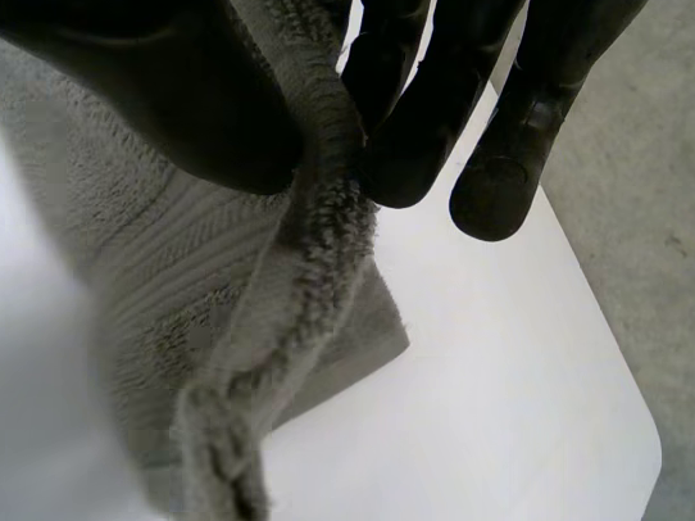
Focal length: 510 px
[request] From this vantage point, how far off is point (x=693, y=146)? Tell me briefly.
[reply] I'd say 0.553 metres.
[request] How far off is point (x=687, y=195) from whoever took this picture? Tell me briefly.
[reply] Somewhere near 0.567 metres.
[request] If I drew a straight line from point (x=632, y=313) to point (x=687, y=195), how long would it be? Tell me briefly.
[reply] Just about 0.156 metres.
